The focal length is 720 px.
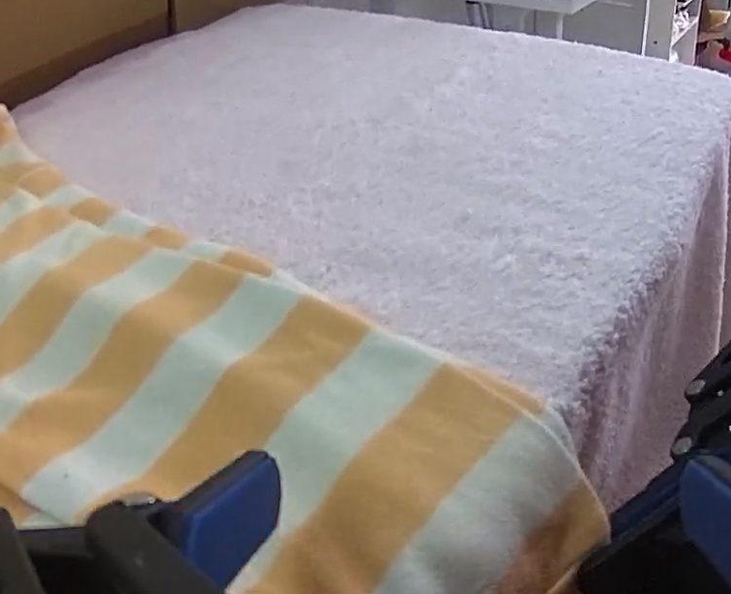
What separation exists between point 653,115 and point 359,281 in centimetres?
20.9

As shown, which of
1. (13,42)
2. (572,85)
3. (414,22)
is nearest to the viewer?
(572,85)

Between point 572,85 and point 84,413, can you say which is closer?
point 84,413

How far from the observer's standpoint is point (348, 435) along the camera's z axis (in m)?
0.18

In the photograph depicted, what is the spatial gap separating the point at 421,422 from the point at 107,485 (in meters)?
0.09

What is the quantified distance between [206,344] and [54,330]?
6.4cm

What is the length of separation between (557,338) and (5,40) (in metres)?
0.44

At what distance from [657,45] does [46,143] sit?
1073mm

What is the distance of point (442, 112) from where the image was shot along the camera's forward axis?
37.5 centimetres

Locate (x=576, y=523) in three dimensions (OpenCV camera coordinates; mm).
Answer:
(54, 60, 177)

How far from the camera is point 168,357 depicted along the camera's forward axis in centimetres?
21.4

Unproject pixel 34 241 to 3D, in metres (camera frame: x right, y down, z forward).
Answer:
(-0.141, -0.022, 0.282)

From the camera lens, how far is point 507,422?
0.610 feet

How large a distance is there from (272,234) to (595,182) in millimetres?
141

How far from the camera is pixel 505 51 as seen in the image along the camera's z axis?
1.499 feet

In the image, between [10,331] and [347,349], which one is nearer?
[347,349]

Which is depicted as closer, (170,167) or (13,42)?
(170,167)

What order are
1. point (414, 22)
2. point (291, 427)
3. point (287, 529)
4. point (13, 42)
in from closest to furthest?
point (287, 529) → point (291, 427) → point (13, 42) → point (414, 22)

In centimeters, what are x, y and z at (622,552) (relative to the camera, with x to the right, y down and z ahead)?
(6.3, 6.5, 16.5)

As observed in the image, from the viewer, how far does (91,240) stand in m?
0.28

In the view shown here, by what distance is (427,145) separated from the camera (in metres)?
0.34

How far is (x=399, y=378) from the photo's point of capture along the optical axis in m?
0.20

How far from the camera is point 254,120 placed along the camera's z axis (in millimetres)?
389
